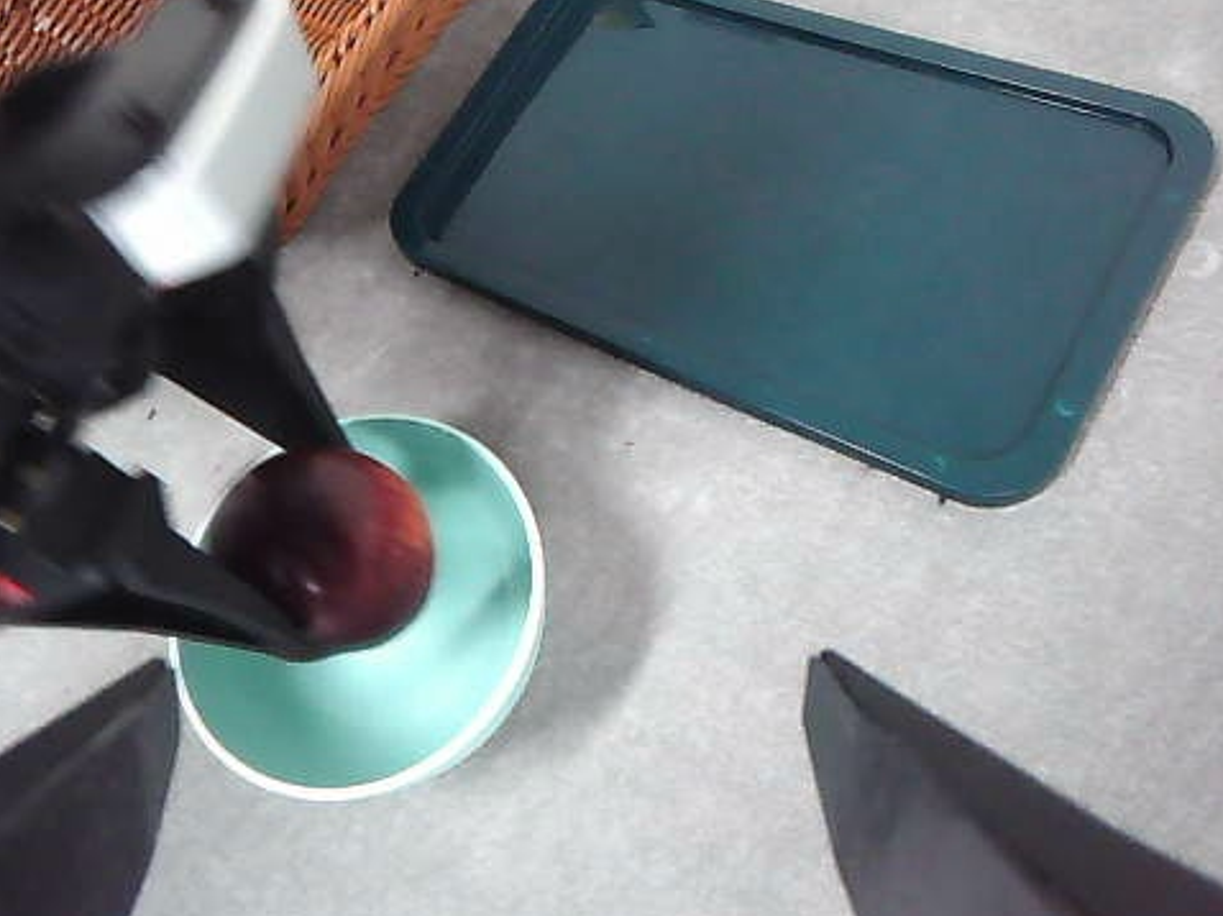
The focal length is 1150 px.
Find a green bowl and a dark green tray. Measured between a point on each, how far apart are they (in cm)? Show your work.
Green bowl: pixel (372, 720), depth ≈ 38.1 cm
Dark green tray: pixel (889, 241), depth ≈ 40.8 cm
Offset in the image plane ≈ 24.2 cm
Depth offset = 40.8 − 38.1 = 2.7 cm
Straight-line distance = √(offset in the image plane² + depth offset²) = √(24.2² + 2.7²) = 24.4 cm
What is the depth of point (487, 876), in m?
0.354
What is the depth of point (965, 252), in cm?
39.8
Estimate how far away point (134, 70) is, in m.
0.209
